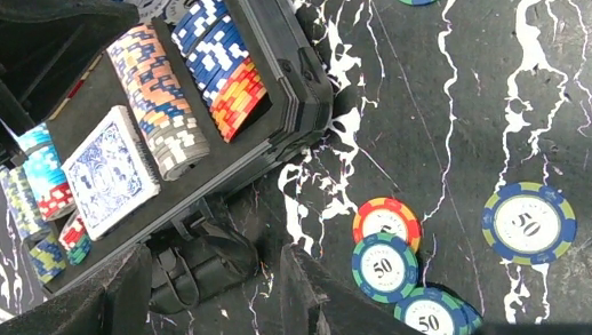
Between the spot at pixel (x=540, y=56) and the spot at pixel (x=206, y=280), the one lying at greater depth is the spot at pixel (x=206, y=280).
Along the camera's viewing axis, the spot at pixel (x=301, y=174) is 318 mm out.
The distance from the camera to the spot at pixel (x=166, y=250) minus the distance to the spot at pixel (x=567, y=135) comes out to 116 mm.
The distance of the spot at pixel (x=101, y=207) from the spot at pixel (x=206, y=280) is about 94 mm.
Measured in 3D, the distance from the spot at pixel (x=567, y=135) to the spot at pixel (x=301, y=174) is 144 mm.
Measured point to point, the spot at pixel (x=544, y=122) and the spot at pixel (x=166, y=250) are 248 mm apart.
The distance between the lens and the spot at pixel (x=101, y=207) is 348 mm.
